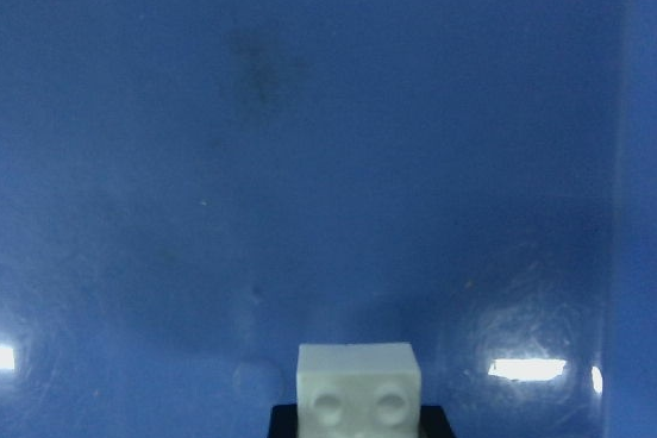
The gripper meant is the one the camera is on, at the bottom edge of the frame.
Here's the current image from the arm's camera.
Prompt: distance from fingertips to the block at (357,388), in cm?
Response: The straight-line distance between the gripper tips and the block at (357,388) is 2.9 cm.

